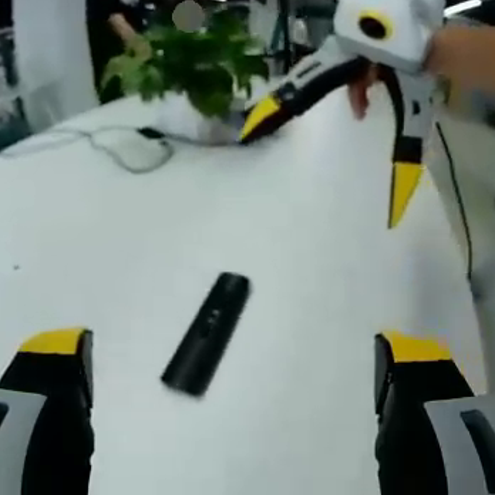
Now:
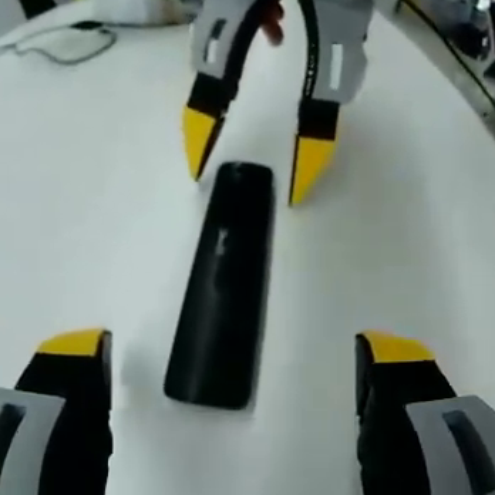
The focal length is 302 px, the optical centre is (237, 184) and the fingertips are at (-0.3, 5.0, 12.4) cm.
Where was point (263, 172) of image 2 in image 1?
[244, 280]
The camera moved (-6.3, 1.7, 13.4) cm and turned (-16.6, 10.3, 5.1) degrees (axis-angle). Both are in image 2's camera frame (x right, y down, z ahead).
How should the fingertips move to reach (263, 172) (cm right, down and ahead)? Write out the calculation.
Same point in image 1: (244, 280)
Lens distortion: small
Without the rotation = (244, 280) rotated by (16.6, -10.3, -5.1) degrees = (194, 191)
Disparity in x = 194 - 263 = -69 px
Pixels from centre = 194 - 237 = -43 px
Depth = (focal length * move right - pixels from centre * move ahead) / disparity = (302 * (-6.3) - (-43) * 13.4) / (-69) = (-1902.6 - (-576.2)) / (-69) = -1326.4 / (-69) = 19.2 cm
Right of the camera = (x - centre x) * depth / focal length = (263 - 237) * 19.2 / 302 = 1.7 cm
Down from the camera = (y - centre y) * depth / focal length = (172 - 184) * 19.2 / 302 = -0.8 cm
From the fingertips = (right, down, depth) - fingertips = (1.7, -0.8, 19.2) - (-0.3, 5.0, 12.4) = (2.0, -5.8, 6.8) cm
Would closing now pinch that exact spot? no
